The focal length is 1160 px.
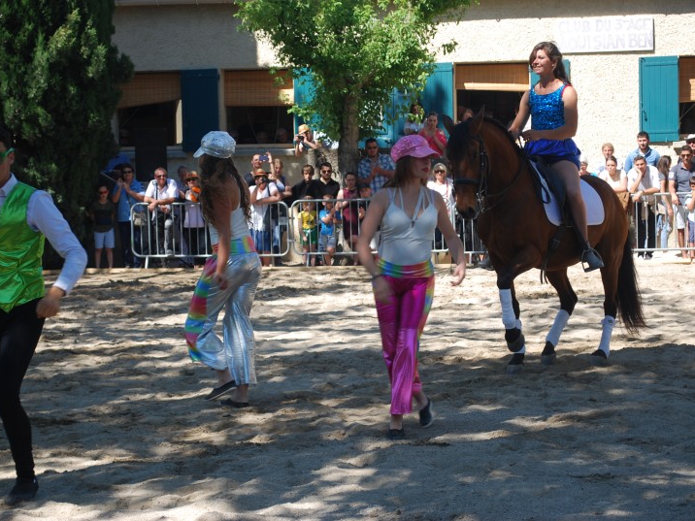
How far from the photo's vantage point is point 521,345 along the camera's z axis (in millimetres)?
9223

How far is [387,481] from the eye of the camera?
602 cm

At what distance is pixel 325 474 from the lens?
620cm

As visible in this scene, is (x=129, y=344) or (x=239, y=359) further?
(x=129, y=344)

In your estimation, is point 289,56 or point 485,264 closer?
point 485,264

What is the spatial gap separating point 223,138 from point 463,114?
12.1m

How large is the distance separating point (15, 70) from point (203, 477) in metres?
12.6

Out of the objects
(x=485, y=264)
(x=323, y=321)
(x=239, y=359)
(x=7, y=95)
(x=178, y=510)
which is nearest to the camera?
(x=178, y=510)

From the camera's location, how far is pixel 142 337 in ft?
37.8

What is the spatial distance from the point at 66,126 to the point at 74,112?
28 cm

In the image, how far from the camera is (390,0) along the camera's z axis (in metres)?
19.4

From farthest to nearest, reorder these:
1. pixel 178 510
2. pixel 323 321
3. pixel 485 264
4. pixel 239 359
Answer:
pixel 323 321 > pixel 485 264 > pixel 239 359 > pixel 178 510

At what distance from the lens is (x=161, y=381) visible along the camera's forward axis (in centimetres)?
923

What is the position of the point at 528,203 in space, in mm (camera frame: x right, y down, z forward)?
(1450, -459, 9294)

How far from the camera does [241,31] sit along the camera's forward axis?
2113 centimetres

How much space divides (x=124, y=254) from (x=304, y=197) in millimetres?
2977

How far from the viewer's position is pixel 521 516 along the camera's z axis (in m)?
5.39

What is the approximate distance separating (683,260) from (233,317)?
10093 millimetres

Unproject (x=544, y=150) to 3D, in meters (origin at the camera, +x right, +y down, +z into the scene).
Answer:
(1.65, -0.92, 9.73)

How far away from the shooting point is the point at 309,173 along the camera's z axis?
18.1 m

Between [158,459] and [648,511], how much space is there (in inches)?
112

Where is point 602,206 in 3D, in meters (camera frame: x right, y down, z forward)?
(2.19, -0.47, 10.00)

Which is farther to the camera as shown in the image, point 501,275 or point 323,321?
point 323,321
